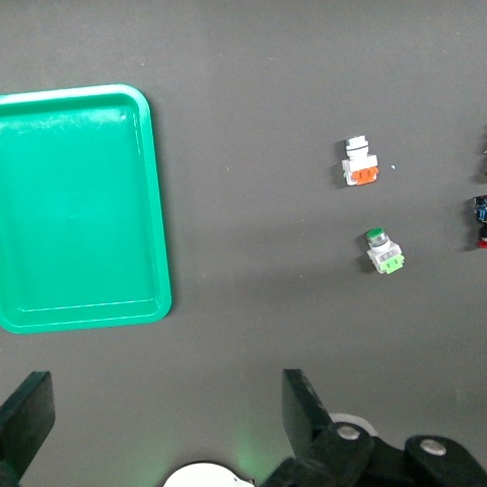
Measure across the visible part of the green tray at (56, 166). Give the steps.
Real size ≈ 33.1 cm
Edge pixels: (45, 92), (72, 329)
Apparent size = √((72 − 45)² + (329 − 92)²) = 239 px
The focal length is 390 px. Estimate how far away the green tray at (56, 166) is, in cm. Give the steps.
Depth = focal length × real size / apparent size = 390 × 33.1 / 239 = 54.0 cm
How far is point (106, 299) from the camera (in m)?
0.600
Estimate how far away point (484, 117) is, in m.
0.535
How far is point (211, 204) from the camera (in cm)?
56.4
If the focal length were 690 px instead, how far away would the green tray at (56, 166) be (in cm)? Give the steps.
Depth = focal length × real size / apparent size = 690 × 33.1 / 239 = 95.6 cm
